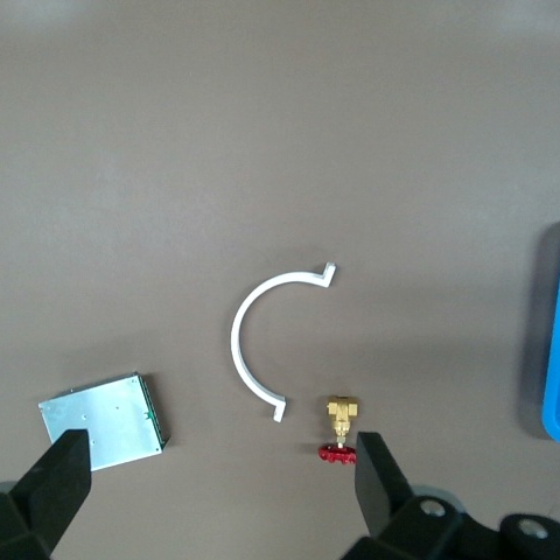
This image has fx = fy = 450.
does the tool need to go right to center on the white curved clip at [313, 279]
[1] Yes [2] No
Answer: 1
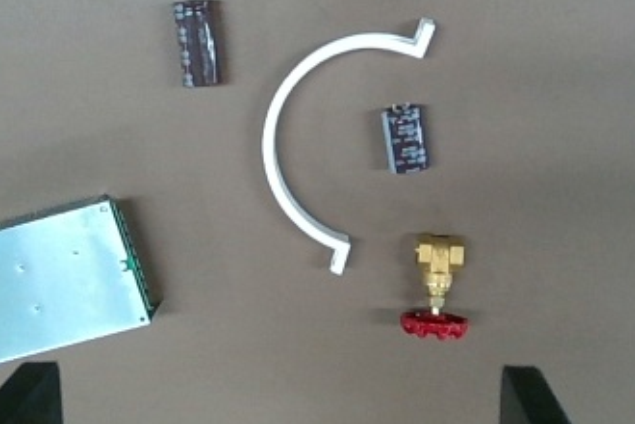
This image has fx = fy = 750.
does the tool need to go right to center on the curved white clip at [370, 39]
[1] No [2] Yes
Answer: 2
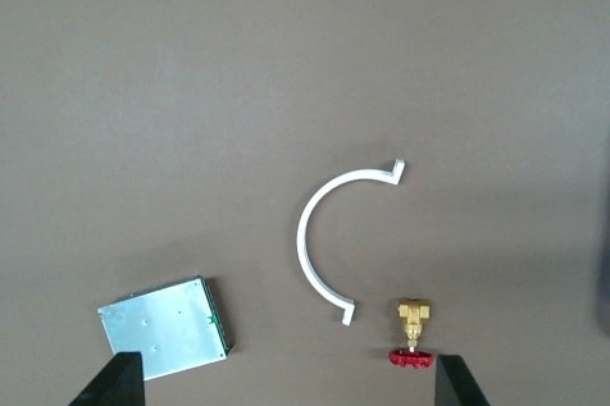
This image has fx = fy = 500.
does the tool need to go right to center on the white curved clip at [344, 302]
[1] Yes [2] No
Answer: 1
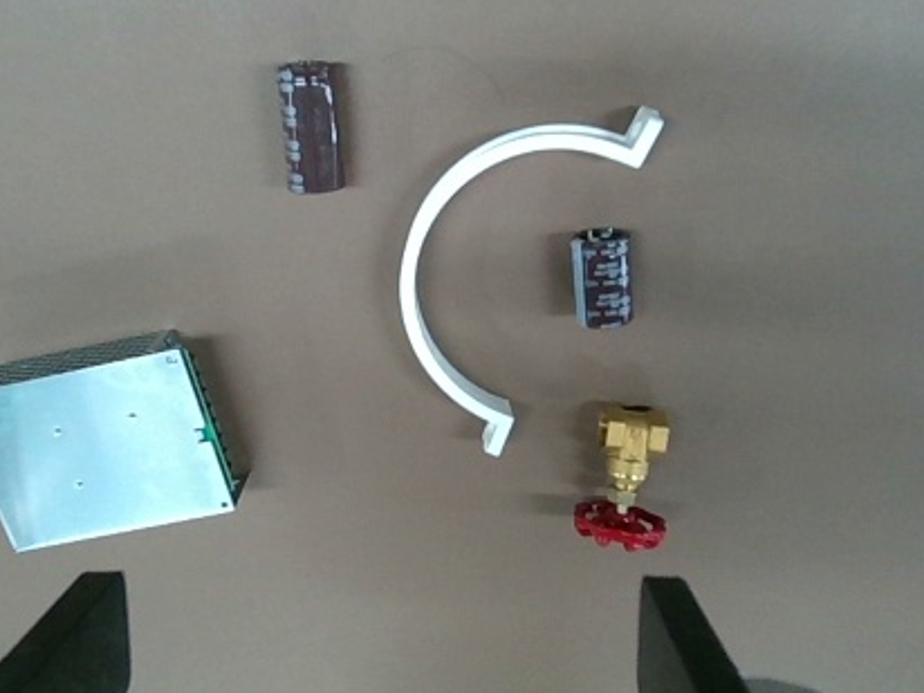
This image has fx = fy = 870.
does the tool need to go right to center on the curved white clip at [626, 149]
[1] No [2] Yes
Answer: 2
